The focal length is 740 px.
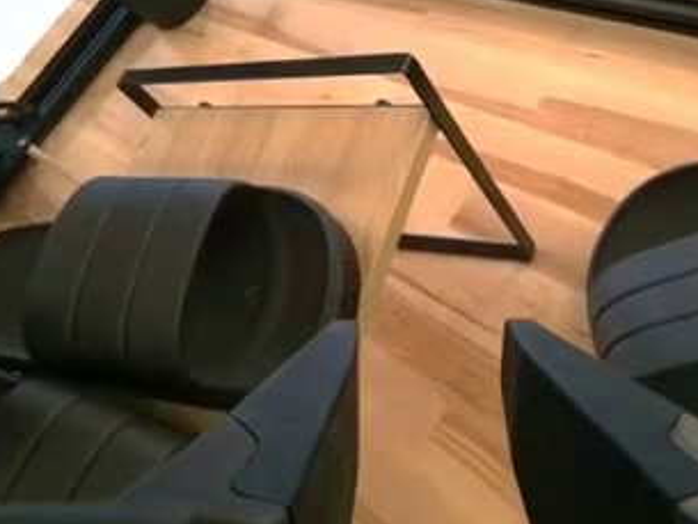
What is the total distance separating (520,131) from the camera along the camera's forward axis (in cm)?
49.2

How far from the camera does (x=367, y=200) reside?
13.40 inches

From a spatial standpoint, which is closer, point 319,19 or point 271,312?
point 271,312

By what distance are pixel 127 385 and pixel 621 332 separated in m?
0.219

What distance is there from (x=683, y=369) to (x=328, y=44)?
1.424 feet

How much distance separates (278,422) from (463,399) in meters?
0.369

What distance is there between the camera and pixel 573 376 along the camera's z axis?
8.4cm

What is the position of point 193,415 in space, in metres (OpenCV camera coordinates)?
(-0.062, 0.061, 0.301)

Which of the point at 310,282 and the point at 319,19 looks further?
the point at 319,19

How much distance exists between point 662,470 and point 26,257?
0.304 m

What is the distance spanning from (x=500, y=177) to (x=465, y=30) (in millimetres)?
145

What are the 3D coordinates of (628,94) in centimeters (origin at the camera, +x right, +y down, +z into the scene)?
(17.8, -10.6, 46.1)

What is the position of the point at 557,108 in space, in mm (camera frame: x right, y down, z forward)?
(139, -102, 485)

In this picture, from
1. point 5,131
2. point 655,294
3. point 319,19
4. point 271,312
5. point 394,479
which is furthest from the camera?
point 5,131

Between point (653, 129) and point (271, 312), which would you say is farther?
point (653, 129)

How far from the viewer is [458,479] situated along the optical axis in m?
0.407

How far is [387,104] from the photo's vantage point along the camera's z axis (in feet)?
1.178

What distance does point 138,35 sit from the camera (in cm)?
82.3

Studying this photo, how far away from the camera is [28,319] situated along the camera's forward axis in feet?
0.956

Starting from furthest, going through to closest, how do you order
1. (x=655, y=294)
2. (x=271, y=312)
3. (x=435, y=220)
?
1. (x=435, y=220)
2. (x=655, y=294)
3. (x=271, y=312)

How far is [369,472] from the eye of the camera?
0.437 m

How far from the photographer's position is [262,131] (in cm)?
39.4
